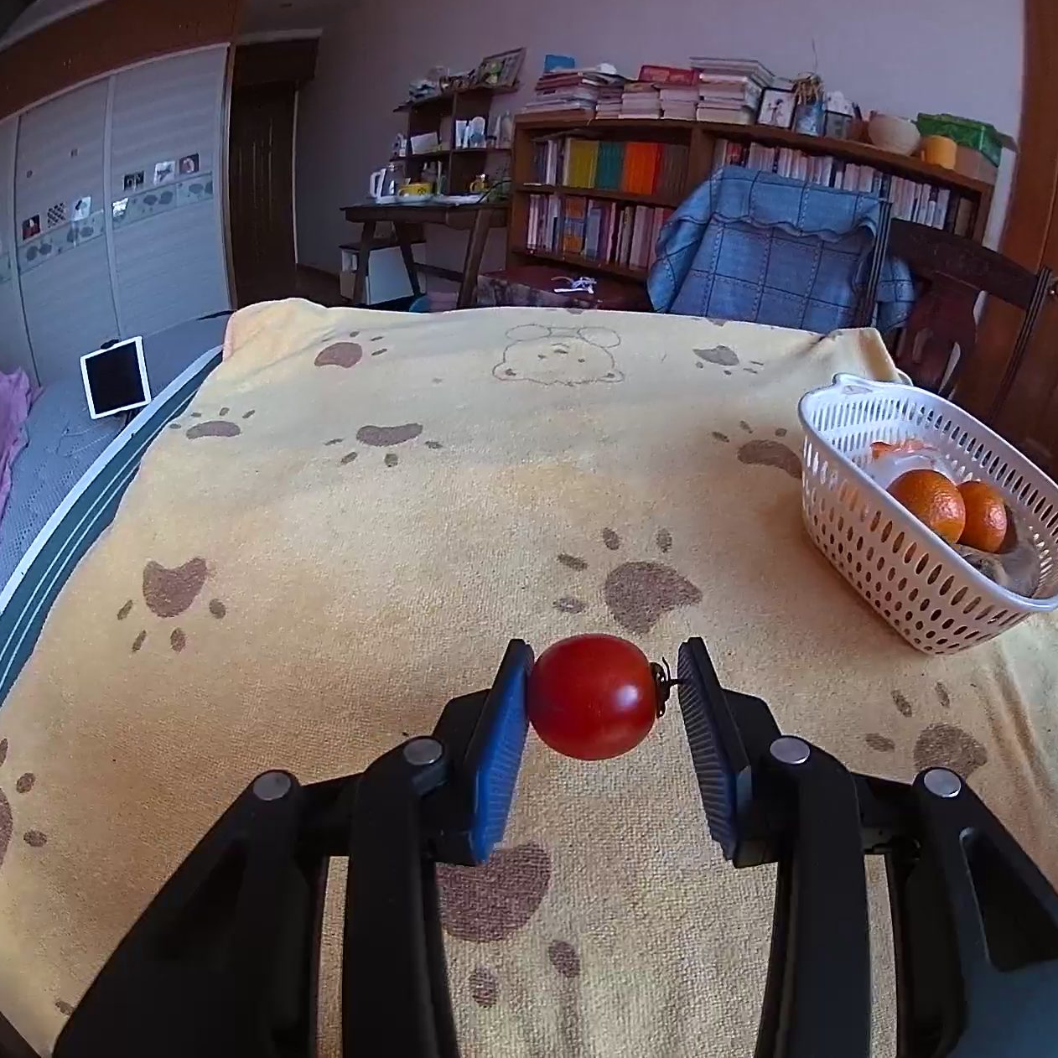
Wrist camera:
In a depth map coloured red for near and blue for far, would the brownish round fruit located at <925, 492> be bluer than the tomato located at <593, 692>?
A: yes B: no
-> A
If a vertical line is drawn on the image halfway between the tomato located at <593, 692> and the brownish round fruit located at <925, 492>, is the brownish round fruit located at <925, 492> to its left or right?
A: right B: left
-> A
If both were moved onto an empty tray, which would take up less of its surface, the tomato located at <593, 692> or the white basket located at <910, 575>?
A: the white basket B: the tomato
-> B
For an arm entering from the right edge of the camera's view, which of the tomato located at <593, 692> or the brownish round fruit located at <925, 492> is first in line?
A: the tomato B: the brownish round fruit
-> B
Is the right half of the image free of the white basket located at <910, 575>?
A: no B: yes
-> A
